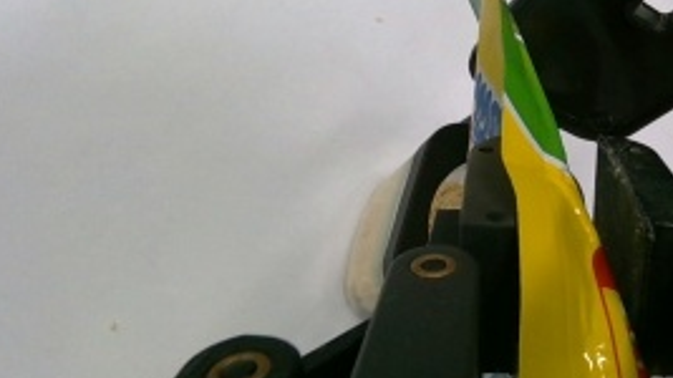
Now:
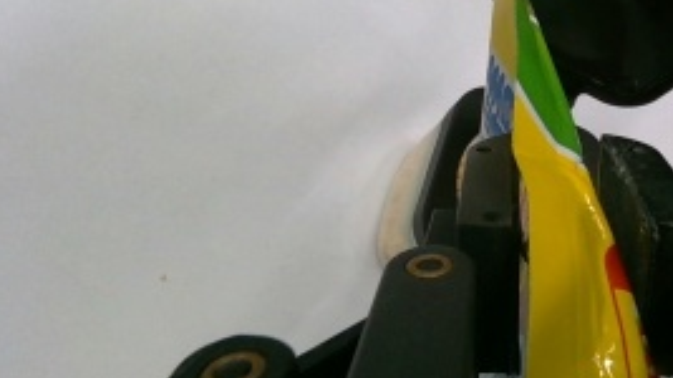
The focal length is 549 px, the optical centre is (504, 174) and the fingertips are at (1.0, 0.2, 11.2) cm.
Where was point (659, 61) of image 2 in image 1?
[634, 98]
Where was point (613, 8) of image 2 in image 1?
[588, 46]
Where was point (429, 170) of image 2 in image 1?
[402, 202]
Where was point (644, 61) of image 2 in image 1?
[618, 98]
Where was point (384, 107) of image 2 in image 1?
[354, 139]
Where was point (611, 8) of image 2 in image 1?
[586, 46]
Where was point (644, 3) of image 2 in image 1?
[619, 42]
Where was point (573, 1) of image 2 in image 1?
[547, 38]
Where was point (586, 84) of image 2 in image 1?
[561, 119]
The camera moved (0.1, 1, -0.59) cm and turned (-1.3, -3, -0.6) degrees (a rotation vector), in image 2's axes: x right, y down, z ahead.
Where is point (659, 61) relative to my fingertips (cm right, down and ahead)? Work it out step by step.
Match in image 1: (634, 98)
Lens distortion: small
Without the rotation = (634, 98) rotated by (1.3, 3, 0.6) degrees = (666, 86)
Parallax in y = 86 − 61 = 25 px
Pixels from centre = 86 − 174 = -88 px
Depth = (focal length × move down − pixels from centre × move ahead) / parallax = (549 × 1 − (-88) × (-0.59)) / 25 = (549 − 51.92) / 25 = 497.08 / 25 = 19.9 cm
Right of the camera = (x − centre x) × depth / focal length = (659 − 504) × 19.9 / 549 = 5.6 cm
Down from the camera = (y − centre y) × depth / focal length = (61 − 174) × 19.9 / 549 = -4.1 cm
From the fingertips = (right, down, depth) − fingertips = (5.6, -4.1, 19.9) − (1.0, 0.2, 11.2) = (4.6, -4.3, 8.7) cm
Between the fingers? no
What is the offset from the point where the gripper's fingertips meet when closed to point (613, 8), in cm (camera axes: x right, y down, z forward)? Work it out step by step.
Match in image 1: (588, 46)
Lens distortion: small
Without the rotation = (588, 46) rotated by (1.3, 3, 0.6) degrees = (620, 33)
Parallax in y = 33 − 8 = 25 px
Pixels from centre = 33 − 174 = -141 px
Depth = (focal length × move down − pixels from centre × move ahead) / parallax = (549 × 1 − (-141) × (-0.59)) / 25 = (549 − 83.19) / 25 = 465.81 / 25 = 18.6 cm
Right of the camera = (x − centre x) × depth / focal length = (613 − 504) × 18.6 / 549 = 3.7 cm
Down from the camera = (y − centre y) × depth / focal length = (8 − 174) × 18.6 / 549 = -5.6 cm
From the fingertips = (right, down, depth) − fingertips = (3.7, -5.6, 18.6) − (1.0, 0.2, 11.2) = (2.7, -5.8, 7.4) cm
Between the fingers? no
